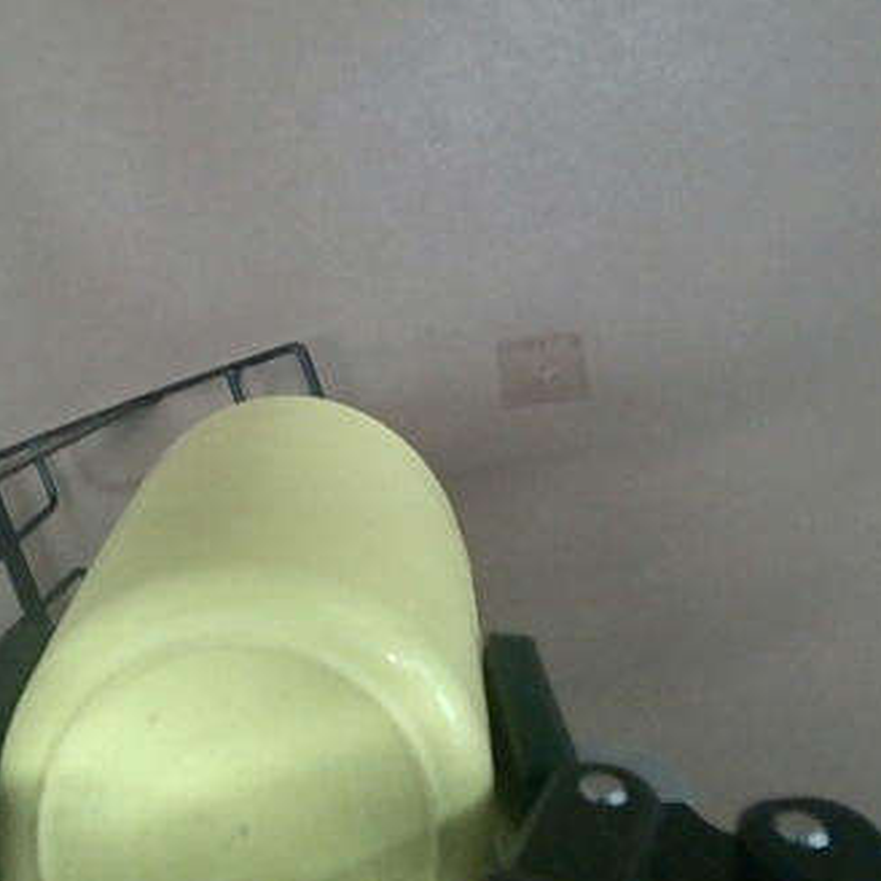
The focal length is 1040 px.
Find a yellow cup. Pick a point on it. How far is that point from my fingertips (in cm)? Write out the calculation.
Where the fingertips would meet: at (276, 680), depth ~ 16.4 cm
Yellow cup: at (245, 761), depth ~ 11.0 cm
Forward = object depth - fingertip depth = 11.0 - 16.4 = -5.4 cm
Right of the fingertips ~ 0.0 cm
Down from the fingertips ~ -1.1 cm
Distance = sqrt(forward**2 + right**2 + down**2) = sqrt((-5.4)**2 + 0.0**2 + (-1.1)**2) = 5.5 cm
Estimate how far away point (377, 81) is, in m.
0.363
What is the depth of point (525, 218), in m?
0.360
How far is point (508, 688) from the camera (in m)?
0.134
